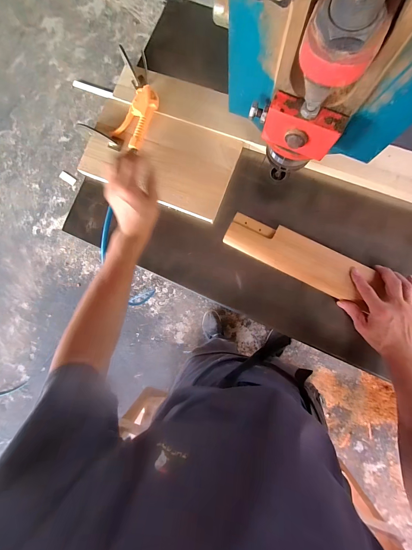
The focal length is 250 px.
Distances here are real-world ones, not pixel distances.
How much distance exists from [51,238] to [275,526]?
5.805ft

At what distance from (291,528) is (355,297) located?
0.381m

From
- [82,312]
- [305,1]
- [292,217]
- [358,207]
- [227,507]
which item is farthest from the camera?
[292,217]

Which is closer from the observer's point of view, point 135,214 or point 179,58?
point 135,214

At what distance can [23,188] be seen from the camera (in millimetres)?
1587

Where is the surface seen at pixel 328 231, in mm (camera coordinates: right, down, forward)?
(264, -95, 531)

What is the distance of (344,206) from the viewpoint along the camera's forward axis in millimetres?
504

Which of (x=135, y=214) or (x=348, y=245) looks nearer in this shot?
(x=135, y=214)

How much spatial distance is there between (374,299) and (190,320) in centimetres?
109.7

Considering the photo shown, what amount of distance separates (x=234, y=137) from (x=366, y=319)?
436 mm

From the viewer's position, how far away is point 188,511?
0.703 feet

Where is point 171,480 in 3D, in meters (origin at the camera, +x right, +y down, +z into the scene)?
(-0.033, 0.195, 0.242)

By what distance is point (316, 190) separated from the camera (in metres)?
0.518

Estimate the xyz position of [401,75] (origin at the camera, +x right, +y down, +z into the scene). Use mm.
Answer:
(132, -134, 163)

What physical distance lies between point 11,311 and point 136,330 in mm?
827

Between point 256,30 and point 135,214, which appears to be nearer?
point 256,30

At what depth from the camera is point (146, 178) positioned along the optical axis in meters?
0.429

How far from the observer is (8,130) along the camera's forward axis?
159.4 centimetres

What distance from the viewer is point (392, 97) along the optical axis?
0.589 ft

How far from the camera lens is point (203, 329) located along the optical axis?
4.642 ft

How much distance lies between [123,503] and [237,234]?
424 millimetres

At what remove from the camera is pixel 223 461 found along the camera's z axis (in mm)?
270

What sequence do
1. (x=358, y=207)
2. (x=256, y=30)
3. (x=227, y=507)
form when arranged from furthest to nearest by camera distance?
(x=358, y=207) > (x=227, y=507) > (x=256, y=30)
